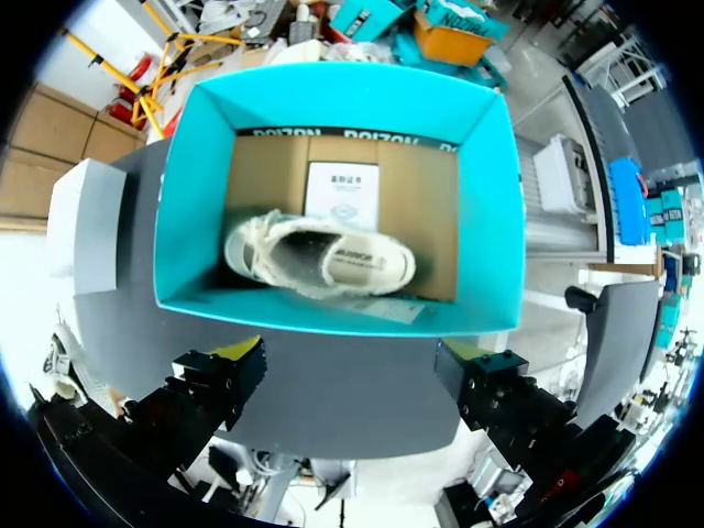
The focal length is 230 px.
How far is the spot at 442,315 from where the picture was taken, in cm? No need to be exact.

25 centimeters.

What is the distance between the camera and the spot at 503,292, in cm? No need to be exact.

23 centimeters.

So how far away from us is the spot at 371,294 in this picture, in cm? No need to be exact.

30 centimeters.

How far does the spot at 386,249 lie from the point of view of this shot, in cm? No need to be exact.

30 centimeters.

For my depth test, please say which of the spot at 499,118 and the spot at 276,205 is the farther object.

The spot at 276,205.

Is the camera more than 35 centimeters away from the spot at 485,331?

Nope.

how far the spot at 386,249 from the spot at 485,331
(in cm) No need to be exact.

16 centimeters.

